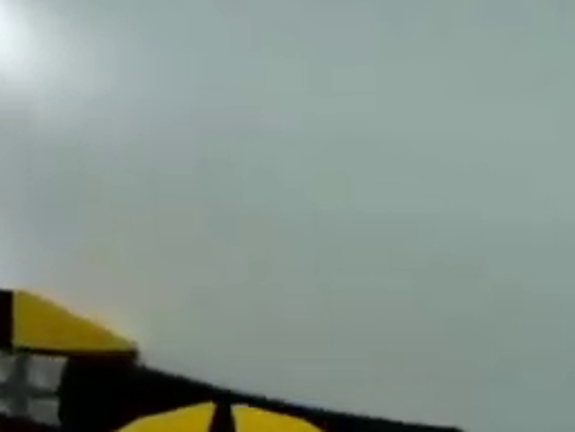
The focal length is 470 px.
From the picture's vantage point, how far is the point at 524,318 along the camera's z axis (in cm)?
11.9

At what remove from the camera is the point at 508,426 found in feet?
0.37

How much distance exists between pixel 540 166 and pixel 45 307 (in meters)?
0.17

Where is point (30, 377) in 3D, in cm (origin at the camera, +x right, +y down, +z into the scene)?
(-11.5, 7.8, 18.7)

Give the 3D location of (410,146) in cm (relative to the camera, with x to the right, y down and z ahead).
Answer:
(4.0, -2.2, 14.9)

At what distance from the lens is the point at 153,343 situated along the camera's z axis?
0.558ft

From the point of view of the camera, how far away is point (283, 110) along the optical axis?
0.17 m

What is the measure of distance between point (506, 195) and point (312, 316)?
7.0cm

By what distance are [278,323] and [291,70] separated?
95 mm

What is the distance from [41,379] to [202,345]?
8.9cm

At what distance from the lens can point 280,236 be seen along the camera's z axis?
0.16m

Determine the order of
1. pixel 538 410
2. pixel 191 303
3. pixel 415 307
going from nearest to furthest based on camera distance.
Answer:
pixel 538 410
pixel 415 307
pixel 191 303

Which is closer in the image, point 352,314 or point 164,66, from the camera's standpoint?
point 352,314

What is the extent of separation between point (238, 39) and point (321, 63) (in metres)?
0.05

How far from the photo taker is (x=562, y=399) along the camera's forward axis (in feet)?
0.35

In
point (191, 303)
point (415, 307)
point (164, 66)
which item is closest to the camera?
point (415, 307)

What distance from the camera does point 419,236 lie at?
140 millimetres

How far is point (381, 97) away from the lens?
158mm

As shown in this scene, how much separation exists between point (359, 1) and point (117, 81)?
5.12 inches

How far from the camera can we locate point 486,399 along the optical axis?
0.12 m

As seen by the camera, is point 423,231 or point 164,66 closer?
point 423,231

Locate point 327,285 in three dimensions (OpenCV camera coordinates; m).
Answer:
(0.013, 0.022, 0.148)
